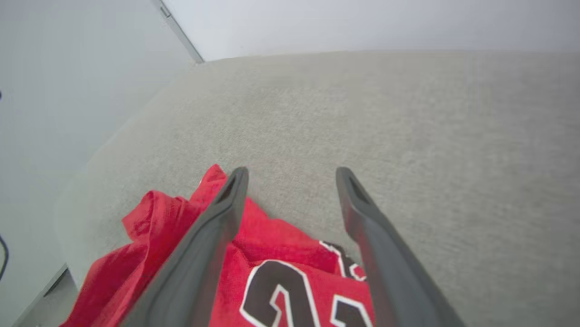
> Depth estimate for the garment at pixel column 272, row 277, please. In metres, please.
0.142 metres
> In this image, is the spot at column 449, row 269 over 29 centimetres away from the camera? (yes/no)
no
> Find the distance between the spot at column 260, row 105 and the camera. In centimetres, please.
32.7 centimetres
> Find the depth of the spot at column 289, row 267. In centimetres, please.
14.8 centimetres
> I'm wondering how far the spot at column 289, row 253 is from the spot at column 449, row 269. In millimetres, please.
103 millimetres
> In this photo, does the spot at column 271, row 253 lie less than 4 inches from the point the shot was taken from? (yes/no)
no
